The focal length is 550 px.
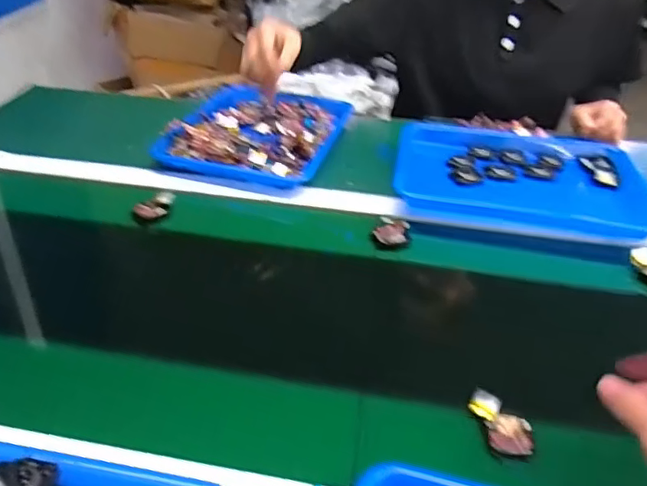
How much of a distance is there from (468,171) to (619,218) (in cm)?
19.5

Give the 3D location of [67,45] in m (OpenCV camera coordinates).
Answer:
(-0.873, -0.673, 1.807)

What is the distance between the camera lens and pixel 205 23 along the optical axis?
1870 millimetres

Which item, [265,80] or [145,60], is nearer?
[265,80]

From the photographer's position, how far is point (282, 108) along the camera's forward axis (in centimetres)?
92.7

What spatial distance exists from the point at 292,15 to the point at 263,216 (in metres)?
1.00

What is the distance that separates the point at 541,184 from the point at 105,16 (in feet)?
5.34

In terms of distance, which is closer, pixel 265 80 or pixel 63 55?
pixel 265 80

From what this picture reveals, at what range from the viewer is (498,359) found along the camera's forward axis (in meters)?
1.03

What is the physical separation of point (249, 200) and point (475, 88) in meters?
0.48

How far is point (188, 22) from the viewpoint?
1864 mm

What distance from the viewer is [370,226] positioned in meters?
0.68

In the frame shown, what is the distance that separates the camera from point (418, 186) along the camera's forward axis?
0.74 metres

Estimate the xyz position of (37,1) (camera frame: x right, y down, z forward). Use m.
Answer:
(-0.888, -0.750, 1.636)

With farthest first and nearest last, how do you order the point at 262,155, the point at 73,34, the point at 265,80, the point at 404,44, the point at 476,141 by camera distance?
1. the point at 73,34
2. the point at 404,44
3. the point at 476,141
4. the point at 262,155
5. the point at 265,80

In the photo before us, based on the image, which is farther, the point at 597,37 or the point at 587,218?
the point at 597,37

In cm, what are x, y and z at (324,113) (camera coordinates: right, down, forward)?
(0.1, -22.0, 92.9)

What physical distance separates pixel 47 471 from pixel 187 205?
1.310 feet

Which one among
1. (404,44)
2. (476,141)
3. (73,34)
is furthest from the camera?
(73,34)

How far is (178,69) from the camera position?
195.4 centimetres

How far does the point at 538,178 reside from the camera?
0.79 meters

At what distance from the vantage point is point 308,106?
93.7cm

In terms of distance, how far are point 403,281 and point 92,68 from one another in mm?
1415
